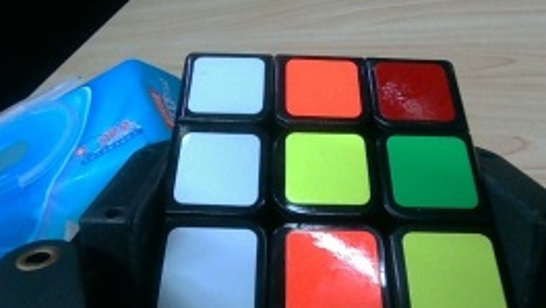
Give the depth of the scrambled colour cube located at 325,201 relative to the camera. 0.081m.
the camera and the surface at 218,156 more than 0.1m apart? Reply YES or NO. NO.
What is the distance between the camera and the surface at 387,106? 0.092m.
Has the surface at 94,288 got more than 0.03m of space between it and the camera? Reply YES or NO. YES.
